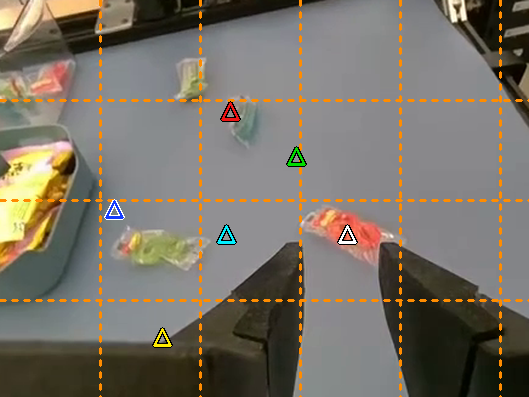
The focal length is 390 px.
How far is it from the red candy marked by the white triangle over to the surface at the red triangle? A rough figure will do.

The surface at the red triangle lies at a distance from the red candy marked by the white triangle of about 0.20 m.

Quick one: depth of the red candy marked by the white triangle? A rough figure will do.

From the viewpoint of this photo, the red candy marked by the white triangle is 0.31 m away.

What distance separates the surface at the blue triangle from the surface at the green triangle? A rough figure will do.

The 3D distance between the surface at the blue triangle and the surface at the green triangle comes to 0.18 m.

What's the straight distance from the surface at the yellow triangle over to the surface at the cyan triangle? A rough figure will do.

As the crow flies, the surface at the yellow triangle to the surface at the cyan triangle is 0.09 m.

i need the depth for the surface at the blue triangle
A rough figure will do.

The range from the camera to the surface at the blue triangle is 0.38 m.

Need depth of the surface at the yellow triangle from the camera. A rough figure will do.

The surface at the yellow triangle sits 0.30 m from the camera.

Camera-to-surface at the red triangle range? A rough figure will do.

Seen from the camera, the surface at the red triangle lies at a depth of 0.43 m.

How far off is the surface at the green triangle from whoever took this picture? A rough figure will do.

From the viewpoint of this photo, the surface at the green triangle is 0.38 m away.

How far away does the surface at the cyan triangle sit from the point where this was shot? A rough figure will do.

The image puts the surface at the cyan triangle at a depth of 0.34 m.

